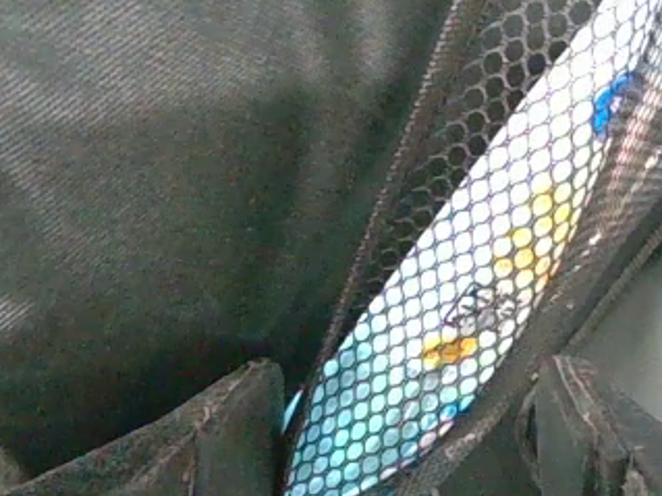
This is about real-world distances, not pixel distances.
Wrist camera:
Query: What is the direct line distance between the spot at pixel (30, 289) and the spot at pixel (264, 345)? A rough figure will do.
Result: around 0.04 m
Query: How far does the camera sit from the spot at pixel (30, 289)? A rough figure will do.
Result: around 0.10 m
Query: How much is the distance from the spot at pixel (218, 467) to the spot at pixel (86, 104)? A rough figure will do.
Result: around 0.05 m
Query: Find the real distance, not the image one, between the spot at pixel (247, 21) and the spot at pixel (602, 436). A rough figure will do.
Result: around 0.07 m
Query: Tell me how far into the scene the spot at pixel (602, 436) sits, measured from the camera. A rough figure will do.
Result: around 0.09 m
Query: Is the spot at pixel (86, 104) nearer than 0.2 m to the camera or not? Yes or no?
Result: yes
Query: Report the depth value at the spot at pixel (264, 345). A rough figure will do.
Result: around 0.13 m
